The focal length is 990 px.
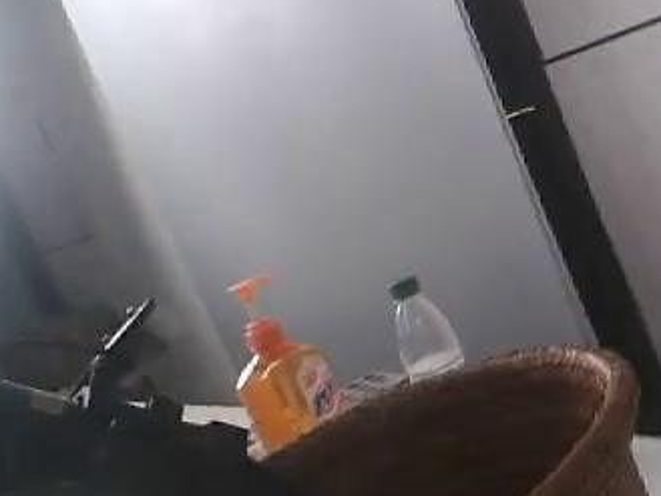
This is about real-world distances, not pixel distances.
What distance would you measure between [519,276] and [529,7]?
386 millimetres

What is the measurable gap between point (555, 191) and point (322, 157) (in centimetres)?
42.2

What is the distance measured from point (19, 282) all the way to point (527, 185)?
4.697 ft

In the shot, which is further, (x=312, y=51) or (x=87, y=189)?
(x=87, y=189)

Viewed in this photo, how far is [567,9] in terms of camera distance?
4.394ft

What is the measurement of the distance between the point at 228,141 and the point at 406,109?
474 mm

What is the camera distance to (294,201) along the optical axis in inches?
69.85

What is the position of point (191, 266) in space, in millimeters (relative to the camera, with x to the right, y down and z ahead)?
(-290, 38, 2106)

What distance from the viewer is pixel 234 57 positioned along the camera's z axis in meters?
1.75

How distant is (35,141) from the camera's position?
8.012 feet

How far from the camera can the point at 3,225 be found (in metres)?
2.37

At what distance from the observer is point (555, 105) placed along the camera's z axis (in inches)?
57.25

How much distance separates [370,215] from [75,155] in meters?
0.95

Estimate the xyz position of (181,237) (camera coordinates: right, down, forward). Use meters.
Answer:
(-0.310, -0.021, 2.100)

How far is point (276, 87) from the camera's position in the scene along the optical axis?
1695 millimetres

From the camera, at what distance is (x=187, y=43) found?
183.9 centimetres

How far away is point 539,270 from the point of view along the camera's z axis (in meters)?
1.42

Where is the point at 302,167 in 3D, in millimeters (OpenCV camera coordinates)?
(-48, -139, 1721)

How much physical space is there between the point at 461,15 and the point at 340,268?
0.55m
